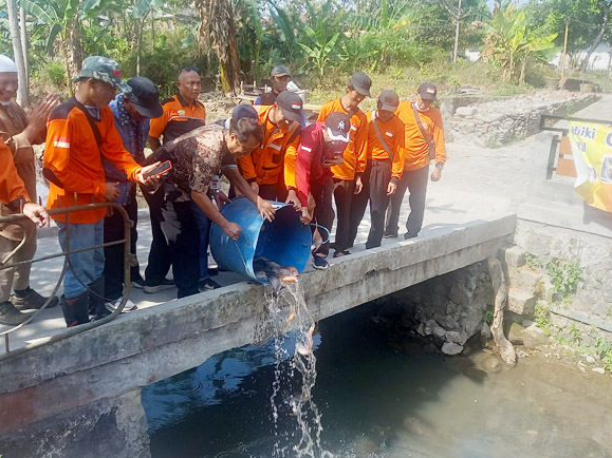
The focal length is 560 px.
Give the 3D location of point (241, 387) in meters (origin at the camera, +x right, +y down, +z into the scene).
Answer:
(-0.72, 1.77, 6.25)

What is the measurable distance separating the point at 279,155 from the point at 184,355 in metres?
1.85

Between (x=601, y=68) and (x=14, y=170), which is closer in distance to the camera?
(x=14, y=170)

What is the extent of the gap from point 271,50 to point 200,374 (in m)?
16.1

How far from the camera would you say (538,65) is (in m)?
22.8

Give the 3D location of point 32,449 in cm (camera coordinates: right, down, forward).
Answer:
(-164, 132, 338)

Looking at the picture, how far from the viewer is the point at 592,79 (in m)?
26.8

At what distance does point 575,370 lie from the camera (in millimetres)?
6792

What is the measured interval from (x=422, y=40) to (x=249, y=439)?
22.2m

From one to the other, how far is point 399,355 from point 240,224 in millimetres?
3959

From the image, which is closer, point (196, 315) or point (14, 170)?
point (14, 170)

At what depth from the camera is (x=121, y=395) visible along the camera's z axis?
3805mm

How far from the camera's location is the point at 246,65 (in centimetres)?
2026

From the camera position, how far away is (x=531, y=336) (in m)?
7.39

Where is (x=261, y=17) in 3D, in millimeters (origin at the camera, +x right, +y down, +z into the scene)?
(-1636, -7817, 20694)

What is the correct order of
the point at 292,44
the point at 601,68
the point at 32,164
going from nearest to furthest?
the point at 32,164, the point at 292,44, the point at 601,68

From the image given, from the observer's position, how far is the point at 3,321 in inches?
149

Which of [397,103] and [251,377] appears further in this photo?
[251,377]

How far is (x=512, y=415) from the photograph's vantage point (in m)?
6.02

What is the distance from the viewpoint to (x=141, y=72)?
67.8 ft

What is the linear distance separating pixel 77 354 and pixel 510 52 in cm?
2004

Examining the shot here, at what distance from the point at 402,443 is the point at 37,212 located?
408 centimetres

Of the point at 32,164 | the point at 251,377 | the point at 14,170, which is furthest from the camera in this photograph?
the point at 251,377
